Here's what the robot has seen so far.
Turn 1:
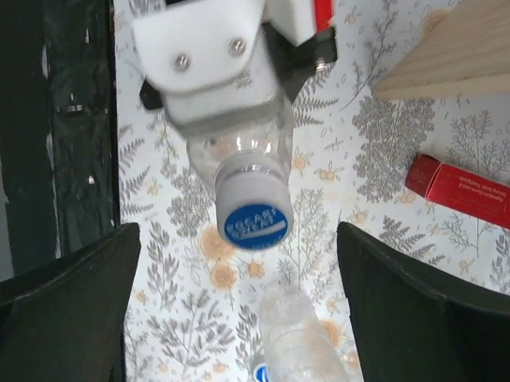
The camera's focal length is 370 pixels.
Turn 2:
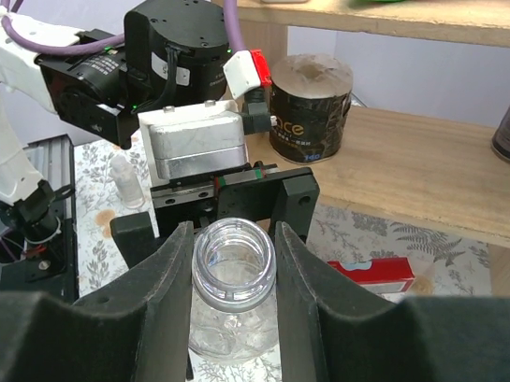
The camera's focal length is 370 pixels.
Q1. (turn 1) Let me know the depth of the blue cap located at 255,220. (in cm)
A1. Around 13.8 cm.

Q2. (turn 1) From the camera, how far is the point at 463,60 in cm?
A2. Close to 25.9 cm.

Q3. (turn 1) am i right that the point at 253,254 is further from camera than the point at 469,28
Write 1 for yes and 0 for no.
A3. 1

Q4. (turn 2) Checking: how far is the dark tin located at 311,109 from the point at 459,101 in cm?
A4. Looks like 48.0 cm.

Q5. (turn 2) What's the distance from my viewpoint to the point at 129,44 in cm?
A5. It's roughly 24.1 cm from the lens.

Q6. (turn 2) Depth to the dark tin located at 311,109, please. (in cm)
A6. The depth is 42.2 cm.

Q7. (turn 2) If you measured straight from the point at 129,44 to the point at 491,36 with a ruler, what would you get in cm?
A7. Straight line: 25.6 cm.

